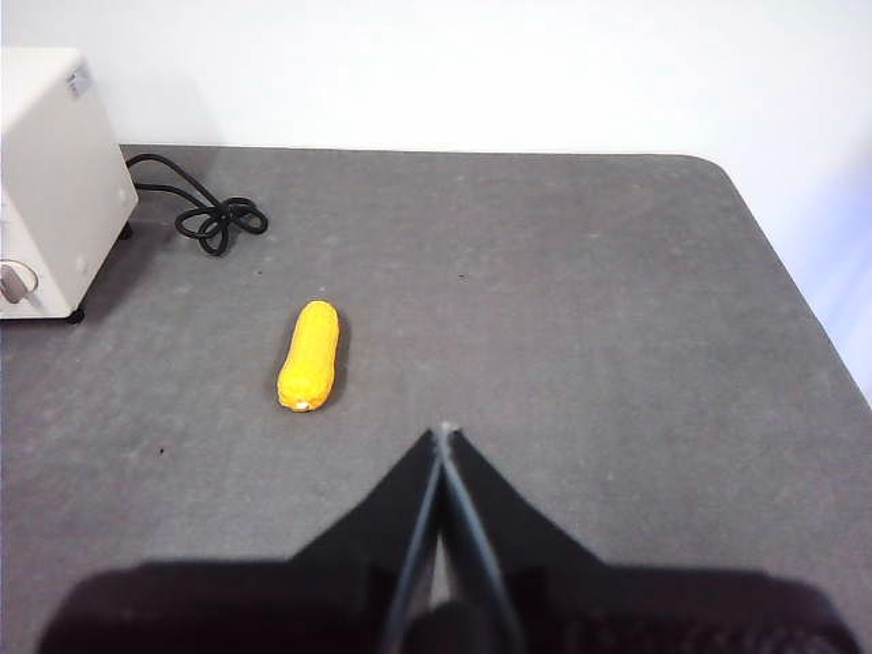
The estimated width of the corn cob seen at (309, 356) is 4 cm.
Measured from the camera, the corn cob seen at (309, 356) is 53 cm away.
